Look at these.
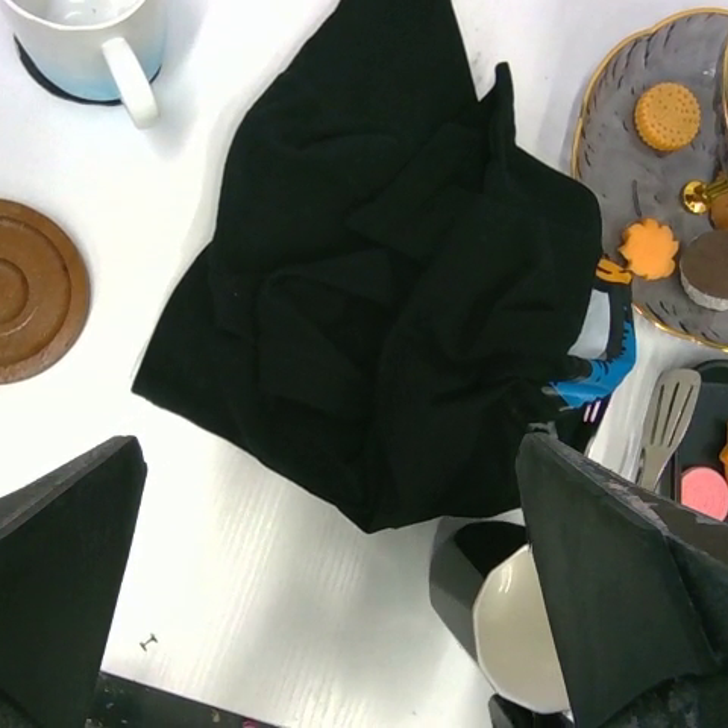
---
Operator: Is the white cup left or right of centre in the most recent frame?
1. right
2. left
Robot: 2
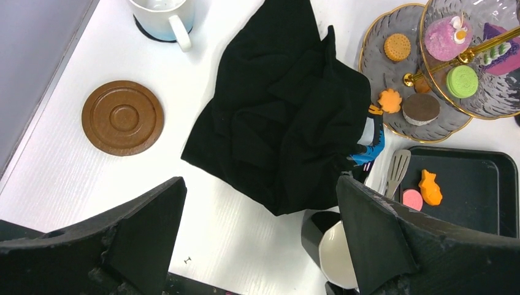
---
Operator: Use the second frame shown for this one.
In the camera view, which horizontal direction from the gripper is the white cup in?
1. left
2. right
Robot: 1
